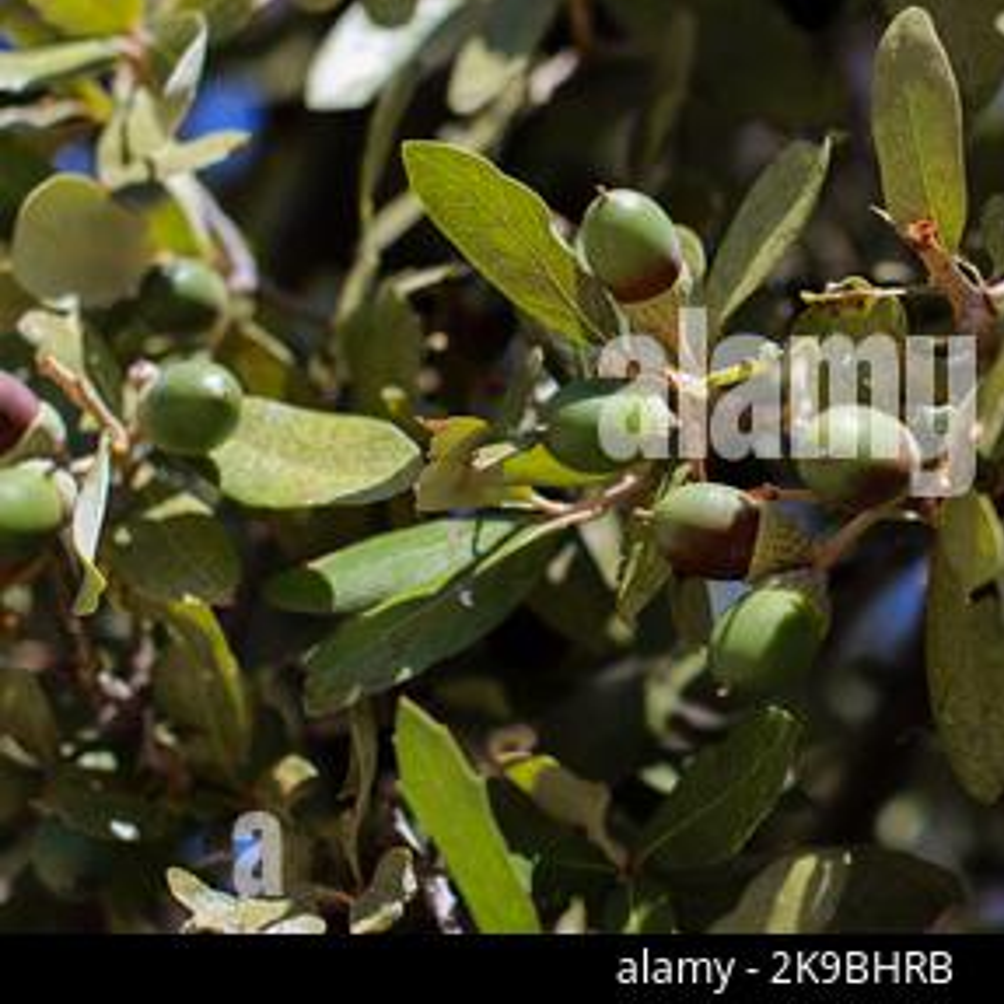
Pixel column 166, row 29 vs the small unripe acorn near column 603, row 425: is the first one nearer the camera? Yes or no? no
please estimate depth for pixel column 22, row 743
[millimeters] 586 mm
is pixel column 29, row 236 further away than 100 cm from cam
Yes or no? no
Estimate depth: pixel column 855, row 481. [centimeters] 47.9 cm
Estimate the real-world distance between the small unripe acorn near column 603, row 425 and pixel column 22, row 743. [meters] 0.134 m
